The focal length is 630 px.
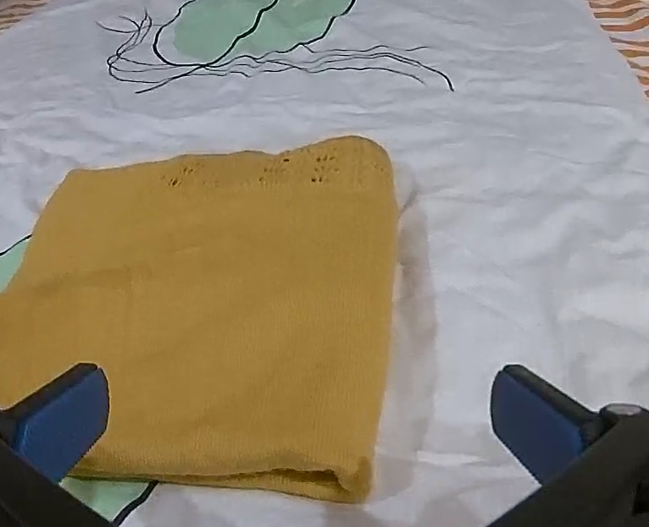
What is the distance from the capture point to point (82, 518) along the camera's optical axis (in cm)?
6.3

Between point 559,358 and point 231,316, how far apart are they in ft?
0.480

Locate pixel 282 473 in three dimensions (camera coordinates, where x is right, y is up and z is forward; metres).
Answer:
(-0.015, -0.080, 0.230)

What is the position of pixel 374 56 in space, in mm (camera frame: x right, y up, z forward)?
(45, 183, 538)

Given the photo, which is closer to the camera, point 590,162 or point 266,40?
point 590,162

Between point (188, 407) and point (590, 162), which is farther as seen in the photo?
point (590, 162)

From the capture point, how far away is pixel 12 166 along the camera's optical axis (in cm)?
47.0

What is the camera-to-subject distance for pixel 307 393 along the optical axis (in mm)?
237

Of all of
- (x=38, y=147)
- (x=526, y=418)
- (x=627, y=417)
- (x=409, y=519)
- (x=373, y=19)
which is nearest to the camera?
(x=627, y=417)

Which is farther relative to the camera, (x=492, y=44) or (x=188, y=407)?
(x=492, y=44)

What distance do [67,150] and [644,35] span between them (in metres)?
0.544

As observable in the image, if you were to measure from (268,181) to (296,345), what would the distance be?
4.95 inches

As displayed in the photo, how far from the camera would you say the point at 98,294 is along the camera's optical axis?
0.959 ft

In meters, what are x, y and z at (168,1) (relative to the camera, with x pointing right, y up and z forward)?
(-0.205, 0.345, 0.762)

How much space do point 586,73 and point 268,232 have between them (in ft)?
1.083

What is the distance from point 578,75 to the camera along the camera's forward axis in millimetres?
477

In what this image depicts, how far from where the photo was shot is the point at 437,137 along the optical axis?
1.388 ft

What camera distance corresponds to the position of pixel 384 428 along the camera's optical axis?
0.252 meters

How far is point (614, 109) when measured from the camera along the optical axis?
430 mm

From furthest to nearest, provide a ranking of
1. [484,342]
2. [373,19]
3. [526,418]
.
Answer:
1. [373,19]
2. [484,342]
3. [526,418]

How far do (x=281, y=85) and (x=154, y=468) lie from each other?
375 mm

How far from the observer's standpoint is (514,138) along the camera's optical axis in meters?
0.410

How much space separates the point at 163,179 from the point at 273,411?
0.192 metres
